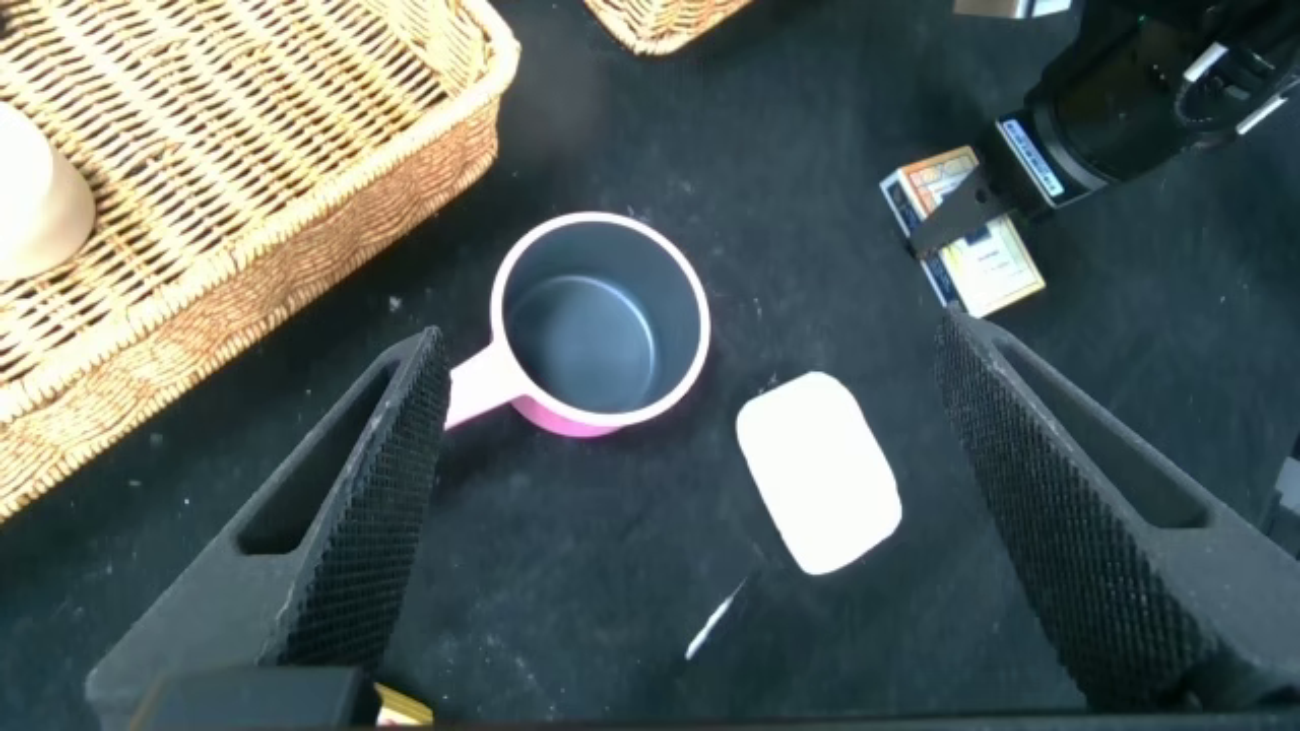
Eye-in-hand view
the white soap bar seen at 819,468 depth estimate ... 11.8 in.
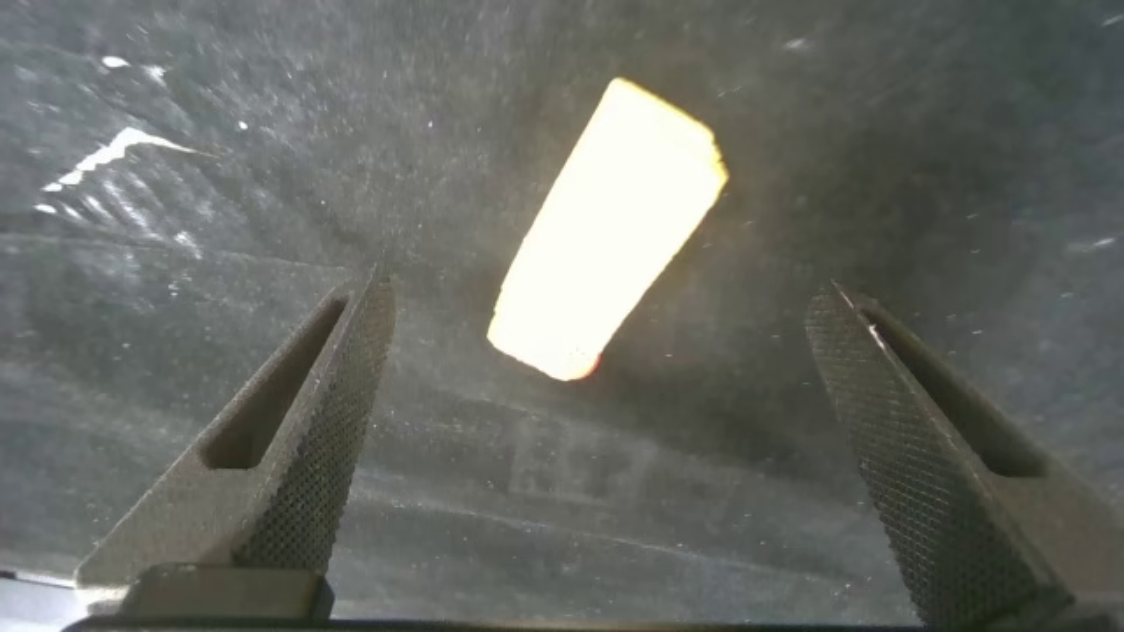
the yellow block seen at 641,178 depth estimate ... 4.6 in.
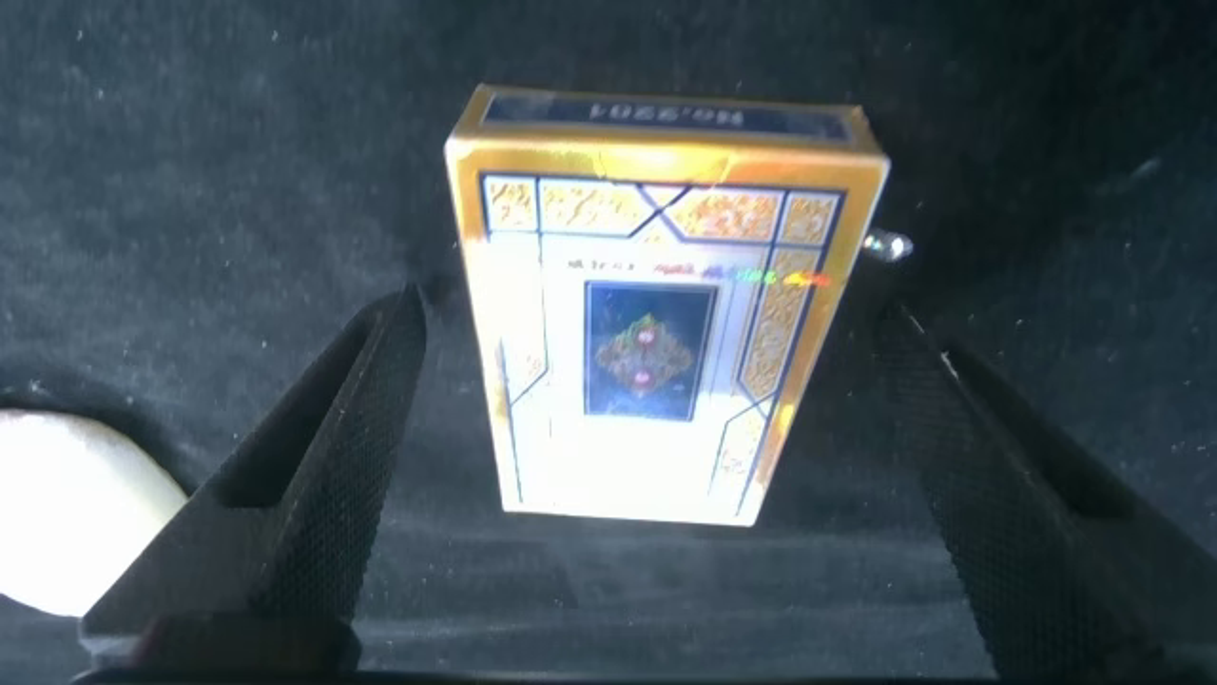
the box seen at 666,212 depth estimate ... 3.6 in.
